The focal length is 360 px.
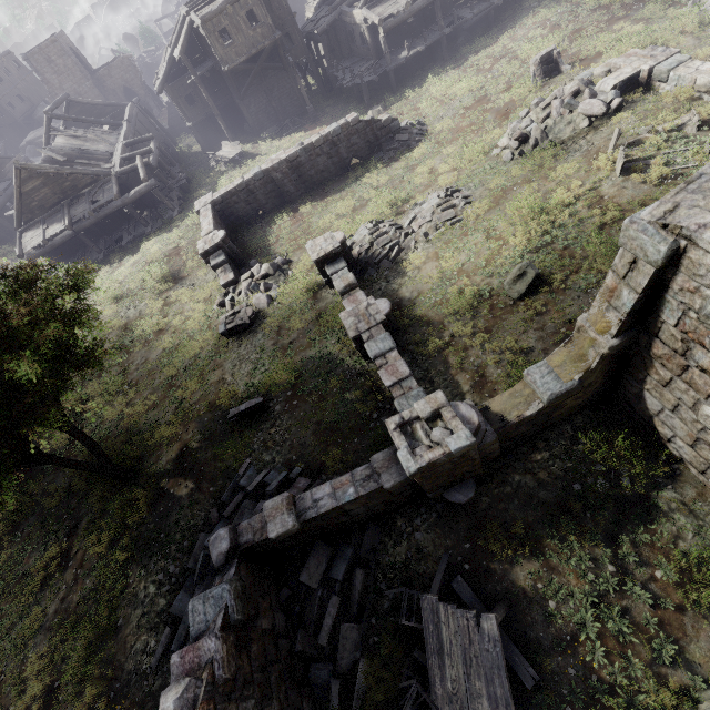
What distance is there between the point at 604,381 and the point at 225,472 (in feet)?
34.7

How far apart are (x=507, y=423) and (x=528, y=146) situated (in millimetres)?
13291

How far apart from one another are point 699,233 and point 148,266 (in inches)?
910

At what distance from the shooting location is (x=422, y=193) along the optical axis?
17328mm

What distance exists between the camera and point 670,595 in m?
6.11

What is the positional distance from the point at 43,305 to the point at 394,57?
30743 mm

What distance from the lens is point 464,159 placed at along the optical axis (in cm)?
1684

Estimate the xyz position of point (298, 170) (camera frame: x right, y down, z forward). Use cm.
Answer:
(-338, -1115, 2142)

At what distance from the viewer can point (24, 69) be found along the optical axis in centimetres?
5381

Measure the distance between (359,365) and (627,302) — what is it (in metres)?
7.95

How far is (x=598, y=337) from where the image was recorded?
6215 mm

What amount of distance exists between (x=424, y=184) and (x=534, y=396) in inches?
560

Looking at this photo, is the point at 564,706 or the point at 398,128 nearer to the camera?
the point at 564,706

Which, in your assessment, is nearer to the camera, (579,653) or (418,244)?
(579,653)

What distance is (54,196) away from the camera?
84.6 feet

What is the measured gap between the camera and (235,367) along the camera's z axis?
1422cm

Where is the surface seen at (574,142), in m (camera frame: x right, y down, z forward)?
(8.52, -8.26, 13.80)

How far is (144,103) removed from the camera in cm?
4994

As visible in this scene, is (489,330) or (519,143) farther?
(519,143)

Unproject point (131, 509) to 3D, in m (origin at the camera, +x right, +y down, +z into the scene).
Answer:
(-7.25, 5.02, 11.52)

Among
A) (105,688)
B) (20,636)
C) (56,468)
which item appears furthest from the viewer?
(56,468)

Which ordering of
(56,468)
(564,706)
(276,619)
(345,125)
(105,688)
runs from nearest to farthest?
(564,706) → (276,619) → (105,688) → (56,468) → (345,125)

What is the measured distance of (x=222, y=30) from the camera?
3250 cm
